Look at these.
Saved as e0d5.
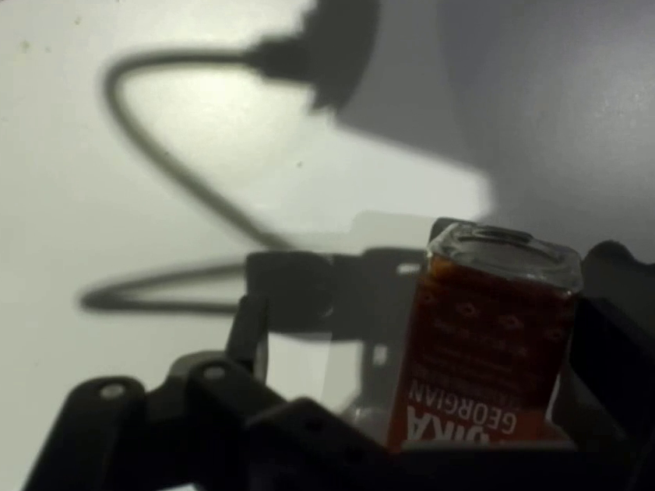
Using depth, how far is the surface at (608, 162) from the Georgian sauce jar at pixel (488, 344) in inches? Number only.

3.1

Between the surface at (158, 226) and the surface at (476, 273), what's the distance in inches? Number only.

4.3

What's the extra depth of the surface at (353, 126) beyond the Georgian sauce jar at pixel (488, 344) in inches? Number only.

1.1

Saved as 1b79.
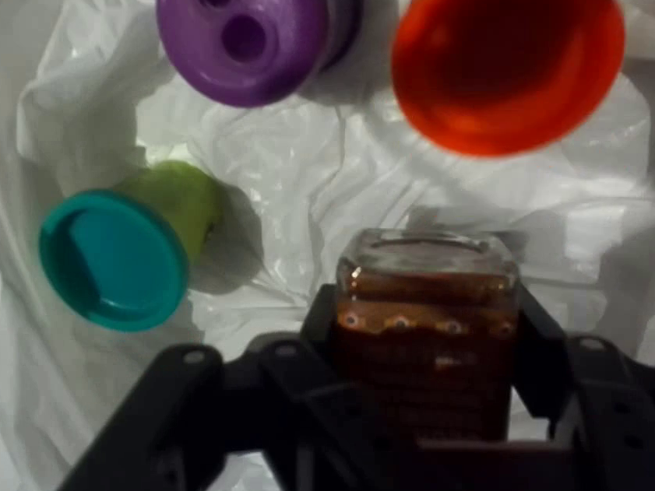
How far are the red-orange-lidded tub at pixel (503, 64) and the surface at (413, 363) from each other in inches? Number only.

2.9

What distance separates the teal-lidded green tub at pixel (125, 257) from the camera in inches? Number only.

7.4

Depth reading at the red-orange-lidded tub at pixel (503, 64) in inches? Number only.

5.3

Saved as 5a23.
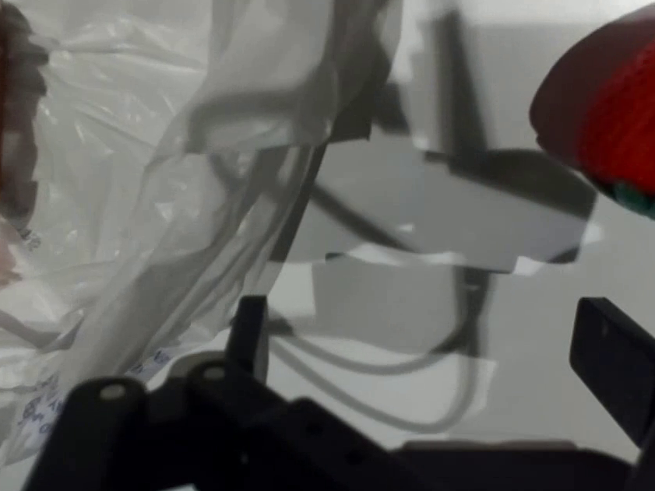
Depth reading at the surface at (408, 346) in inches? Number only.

9.1

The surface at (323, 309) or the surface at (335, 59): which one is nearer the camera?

surface at (335, 59)

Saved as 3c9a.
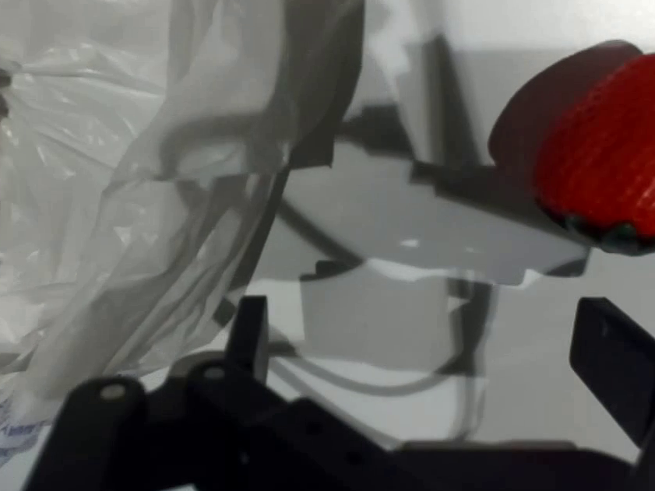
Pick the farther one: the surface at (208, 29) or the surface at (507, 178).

surface at (507, 178)

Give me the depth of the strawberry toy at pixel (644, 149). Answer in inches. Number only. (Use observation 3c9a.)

5.4

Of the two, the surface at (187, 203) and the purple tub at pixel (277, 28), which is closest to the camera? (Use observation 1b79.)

purple tub at pixel (277, 28)

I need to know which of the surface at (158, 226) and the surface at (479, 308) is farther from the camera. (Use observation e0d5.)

surface at (158, 226)

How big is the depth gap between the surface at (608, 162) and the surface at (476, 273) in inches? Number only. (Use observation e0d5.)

1.2

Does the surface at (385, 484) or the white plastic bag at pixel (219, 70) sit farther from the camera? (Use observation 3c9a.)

white plastic bag at pixel (219, 70)

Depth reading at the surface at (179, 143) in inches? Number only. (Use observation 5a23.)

6.1

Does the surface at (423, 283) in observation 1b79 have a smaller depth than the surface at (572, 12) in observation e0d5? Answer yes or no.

yes

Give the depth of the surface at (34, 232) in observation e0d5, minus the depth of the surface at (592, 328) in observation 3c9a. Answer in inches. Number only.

1.9

